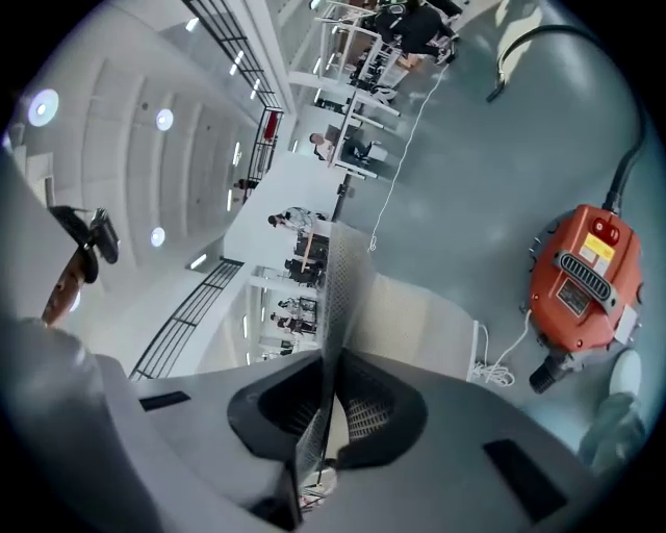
(1) From the camera, how far is the spot at pixel (266, 373), in mm?
Solution: 66 millimetres.
(2) Quick one: depth of the spot at pixel (419, 197), in mm?
Solution: 1158 millimetres.
(3) Would you say the spot at pixel (433, 188) sits under 440 millimetres away from the camera?
Solution: No.
(4) What's the additional depth of the spot at pixel (416, 192) compared with the spot at pixel (357, 375), in mm?
Solution: 1127 millimetres.
